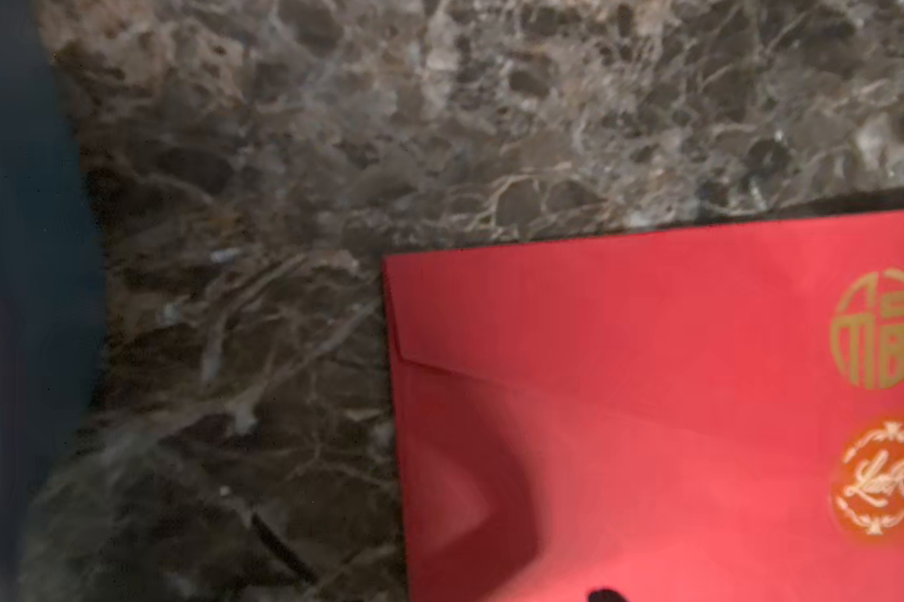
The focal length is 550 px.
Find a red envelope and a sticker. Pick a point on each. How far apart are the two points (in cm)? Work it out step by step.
Red envelope: at (810, 431), depth ≈ 12.0 cm
Sticker: at (882, 311), depth ≈ 12.2 cm
Gap across the image ≈ 3.0 cm
Depth gap = 12.2 − 12.0 = 0.2 cm
Straight-line distance = √(gap across the image² + depth gap²) = √(3.0² + 0.2²) = 3.0 cm
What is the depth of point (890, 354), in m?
0.123
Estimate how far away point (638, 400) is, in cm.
11.0
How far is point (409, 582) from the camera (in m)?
0.103
